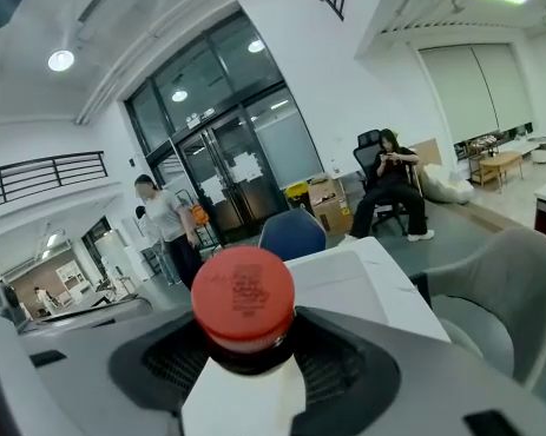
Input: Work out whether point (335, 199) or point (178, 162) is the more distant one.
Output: point (178, 162)
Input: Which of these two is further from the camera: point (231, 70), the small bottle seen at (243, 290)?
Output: point (231, 70)
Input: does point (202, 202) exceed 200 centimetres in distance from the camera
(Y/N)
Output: Y
